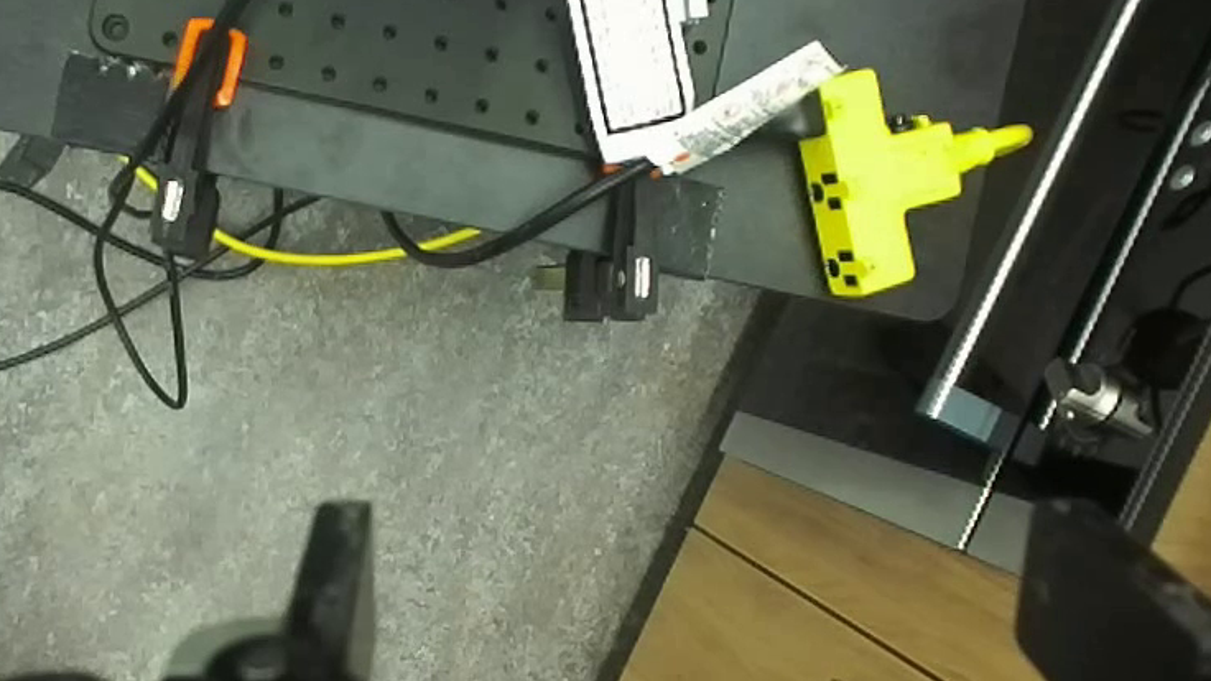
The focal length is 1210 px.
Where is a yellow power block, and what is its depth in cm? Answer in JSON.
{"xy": [881, 173], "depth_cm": 59.8}
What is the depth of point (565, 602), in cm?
141.9
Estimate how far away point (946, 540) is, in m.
0.817
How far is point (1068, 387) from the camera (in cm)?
72.0
